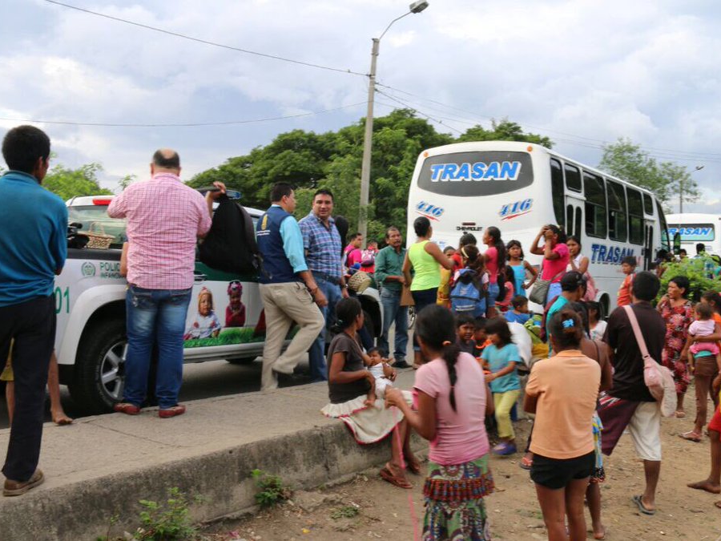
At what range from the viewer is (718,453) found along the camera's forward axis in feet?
17.8

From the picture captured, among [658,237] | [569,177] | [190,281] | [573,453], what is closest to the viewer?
[573,453]

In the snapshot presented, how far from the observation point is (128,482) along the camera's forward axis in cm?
373

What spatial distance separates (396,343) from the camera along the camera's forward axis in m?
8.24

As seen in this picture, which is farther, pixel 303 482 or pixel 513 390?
pixel 513 390

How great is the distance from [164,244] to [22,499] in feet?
6.91

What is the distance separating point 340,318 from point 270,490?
1.21m

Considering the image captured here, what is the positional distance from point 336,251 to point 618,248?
34.4ft

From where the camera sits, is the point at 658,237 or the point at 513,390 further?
the point at 658,237

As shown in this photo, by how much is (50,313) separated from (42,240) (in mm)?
367

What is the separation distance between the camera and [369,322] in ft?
26.1

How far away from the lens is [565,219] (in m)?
13.0

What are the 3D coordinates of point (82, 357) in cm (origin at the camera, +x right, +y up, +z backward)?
(-198, -62, -533)

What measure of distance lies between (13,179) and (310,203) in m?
19.9

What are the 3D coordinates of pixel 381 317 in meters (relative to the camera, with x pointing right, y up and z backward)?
(0.24, -0.53, -8.23)

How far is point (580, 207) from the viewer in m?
13.6

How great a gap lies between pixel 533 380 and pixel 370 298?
14.4 ft

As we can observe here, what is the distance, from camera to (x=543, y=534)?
458 cm

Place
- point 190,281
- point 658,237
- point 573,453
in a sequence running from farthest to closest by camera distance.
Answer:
point 658,237 → point 190,281 → point 573,453

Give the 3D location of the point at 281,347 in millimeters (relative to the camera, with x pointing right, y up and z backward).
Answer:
(-696, -681, -6519)

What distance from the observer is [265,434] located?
4.67 m

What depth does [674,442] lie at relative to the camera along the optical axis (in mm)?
7134

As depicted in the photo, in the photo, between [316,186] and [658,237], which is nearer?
[658,237]
